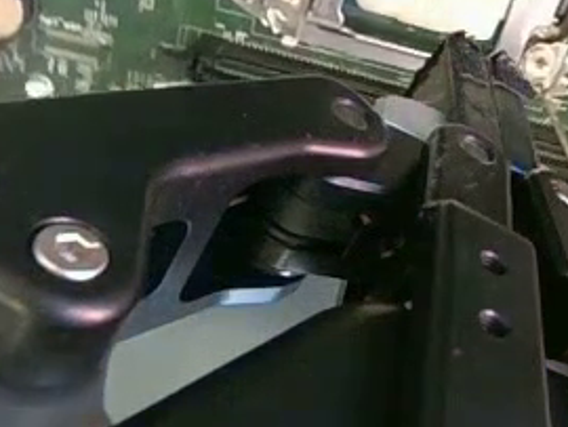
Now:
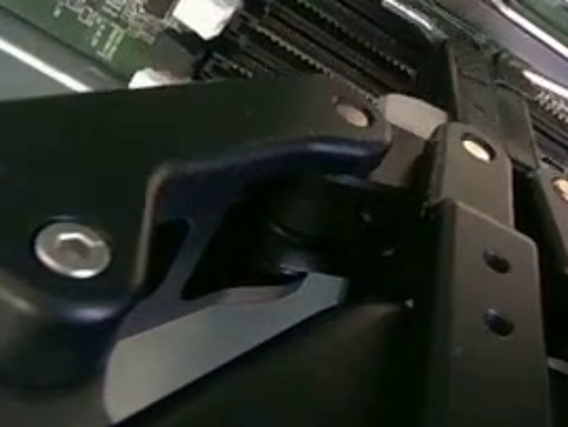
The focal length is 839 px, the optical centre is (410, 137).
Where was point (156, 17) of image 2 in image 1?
hidden
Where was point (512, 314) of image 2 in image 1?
on the gripper
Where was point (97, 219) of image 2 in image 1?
on the gripper
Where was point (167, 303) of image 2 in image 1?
on the gripper
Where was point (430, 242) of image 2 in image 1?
on the gripper
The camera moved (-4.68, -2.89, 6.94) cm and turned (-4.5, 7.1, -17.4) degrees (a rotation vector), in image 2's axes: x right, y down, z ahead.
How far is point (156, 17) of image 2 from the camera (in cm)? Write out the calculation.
Same point in image 1: hidden, so can't triangulate
Depth ≈ 16.2 cm
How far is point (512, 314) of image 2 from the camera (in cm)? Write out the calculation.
Same point in image 1: it moves with the camera, so can't triangulate
Depth ≈ 8.5 cm
